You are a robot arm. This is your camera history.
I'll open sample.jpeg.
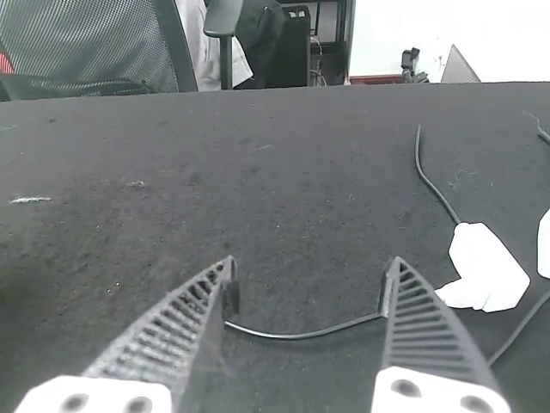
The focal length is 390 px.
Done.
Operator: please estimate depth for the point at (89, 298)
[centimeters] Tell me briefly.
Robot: Its depth is about 25.6 cm.
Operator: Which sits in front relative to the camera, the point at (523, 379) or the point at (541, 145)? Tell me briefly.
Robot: The point at (523, 379) is closest.
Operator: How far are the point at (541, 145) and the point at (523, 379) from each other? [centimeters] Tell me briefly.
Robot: About 19.3 cm, straight-line.
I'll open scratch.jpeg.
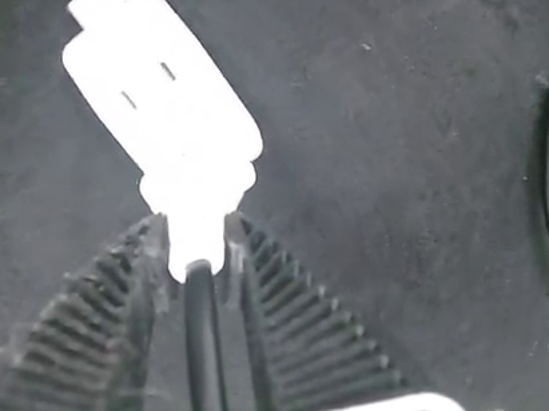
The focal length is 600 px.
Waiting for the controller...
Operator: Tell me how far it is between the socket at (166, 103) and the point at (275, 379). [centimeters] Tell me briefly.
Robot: Somewhere around 7.3 cm.
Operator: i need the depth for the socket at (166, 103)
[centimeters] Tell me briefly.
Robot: It's about 13.8 cm away.
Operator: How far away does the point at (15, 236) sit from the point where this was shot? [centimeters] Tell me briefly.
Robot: I'd estimate 17.2 cm.
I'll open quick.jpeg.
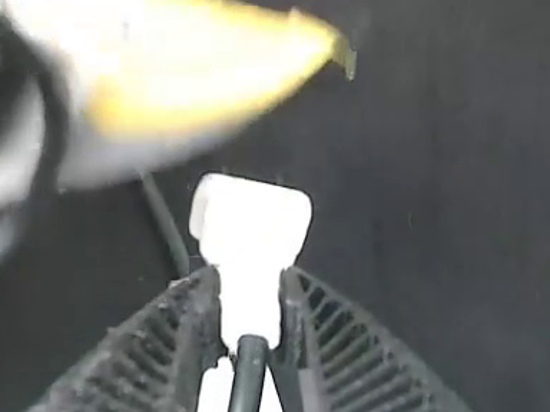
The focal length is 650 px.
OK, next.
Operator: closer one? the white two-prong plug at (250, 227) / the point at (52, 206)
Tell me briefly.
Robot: Closer: the white two-prong plug at (250, 227)
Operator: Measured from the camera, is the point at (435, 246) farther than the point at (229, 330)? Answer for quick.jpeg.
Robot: yep
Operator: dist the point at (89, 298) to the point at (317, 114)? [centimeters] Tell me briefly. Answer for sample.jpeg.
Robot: Roughly 24.3 cm.
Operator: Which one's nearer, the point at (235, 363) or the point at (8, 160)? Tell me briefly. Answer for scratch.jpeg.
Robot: the point at (8, 160)
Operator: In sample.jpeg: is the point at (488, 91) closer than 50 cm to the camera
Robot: yep
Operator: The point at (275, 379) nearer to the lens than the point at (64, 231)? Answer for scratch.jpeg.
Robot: yep
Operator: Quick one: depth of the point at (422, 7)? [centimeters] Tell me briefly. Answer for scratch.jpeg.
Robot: Depth: 16.5 cm.
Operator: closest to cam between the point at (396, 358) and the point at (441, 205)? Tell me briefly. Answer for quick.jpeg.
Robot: The point at (396, 358) is closer to the camera.
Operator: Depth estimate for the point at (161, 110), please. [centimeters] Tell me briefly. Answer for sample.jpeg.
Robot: Roughly 39.7 cm from the viewpoint.
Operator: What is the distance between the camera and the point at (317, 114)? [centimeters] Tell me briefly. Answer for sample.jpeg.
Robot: Roughly 36.5 cm.
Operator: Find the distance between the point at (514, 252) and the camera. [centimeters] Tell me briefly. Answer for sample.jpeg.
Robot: Around 25.0 cm.
